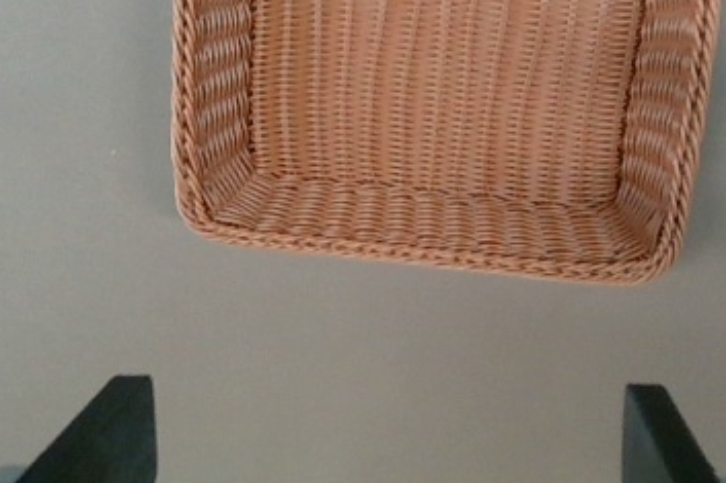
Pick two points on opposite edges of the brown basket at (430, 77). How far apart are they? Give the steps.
True size ≈ 34.3 cm
Opposite edges: (175, 52), (703, 105)
Size in pixels = √((703 − 175)² + (105 − 52)²) = 531 px
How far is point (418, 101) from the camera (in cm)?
58.1
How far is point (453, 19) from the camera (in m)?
0.566
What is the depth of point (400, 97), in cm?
58.1
